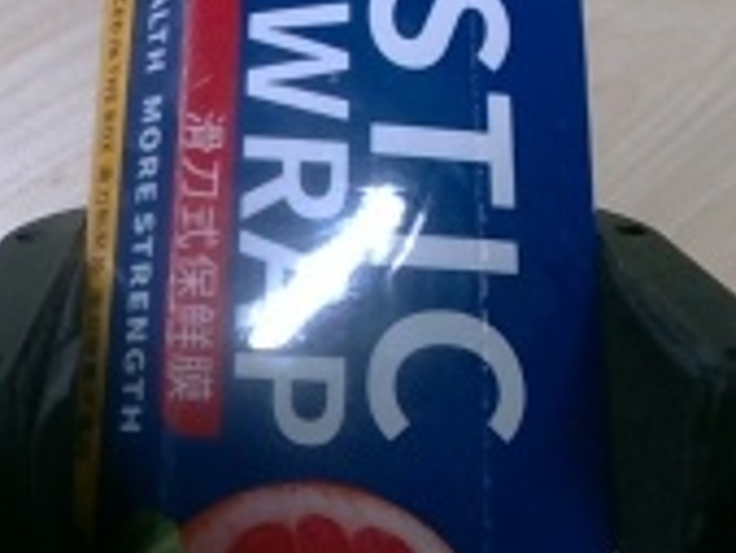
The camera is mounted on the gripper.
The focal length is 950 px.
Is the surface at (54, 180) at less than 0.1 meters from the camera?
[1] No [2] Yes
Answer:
1
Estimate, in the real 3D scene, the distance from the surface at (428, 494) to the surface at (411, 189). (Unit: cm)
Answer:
2.6 centimeters
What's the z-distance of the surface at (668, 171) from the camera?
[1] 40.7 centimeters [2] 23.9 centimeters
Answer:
2
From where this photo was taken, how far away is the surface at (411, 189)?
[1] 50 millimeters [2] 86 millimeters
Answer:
2
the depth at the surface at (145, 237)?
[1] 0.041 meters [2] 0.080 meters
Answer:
2
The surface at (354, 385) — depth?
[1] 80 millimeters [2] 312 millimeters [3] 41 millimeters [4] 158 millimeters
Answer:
1
